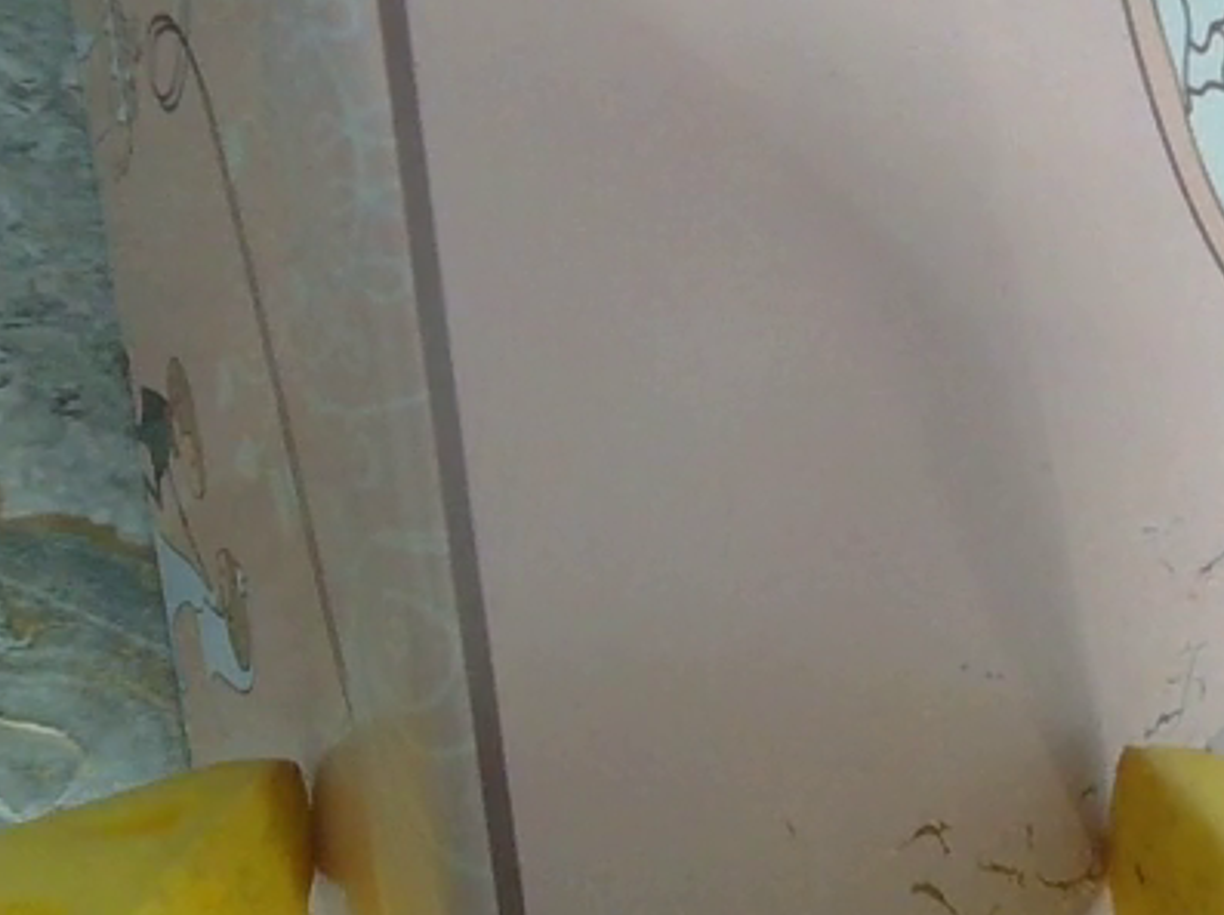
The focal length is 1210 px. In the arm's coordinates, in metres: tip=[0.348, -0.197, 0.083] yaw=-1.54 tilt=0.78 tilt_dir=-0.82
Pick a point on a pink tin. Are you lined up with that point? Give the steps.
Pink tin: at (766, 241)
Going straight down, the gripper lands at: (704, 823)
Error right in the picture: about -0.006 m, after correcting for the viewing angle (in raw pixels, the point is right of the landing spot)
Error up in the picture: about 0.043 m
Picture right, in the arm's axes = (cos(yaw), sin(yaw)) = (cos(-1.54), sin(-1.54)) = (0.031, -1.000)
Picture up, in the arm's axes = (-sin(yaw), cos(yaw)) = (1.000, 0.031)
Move = error right * picture right + error up * picture up = -0.006 * (0.031, -1.000) + 0.043 * (1.000, 0.031) = (0.043, 0.007) m
Target = tip + move = (0.348, -0.197) + (0.043, 0.007) = (0.391, -0.190) m
Length of the move = sqrt(0.043^2 + 0.007^2) = 0.044 m
Lined up (within 0.02 m)? 0.044 >= 0.02, so no
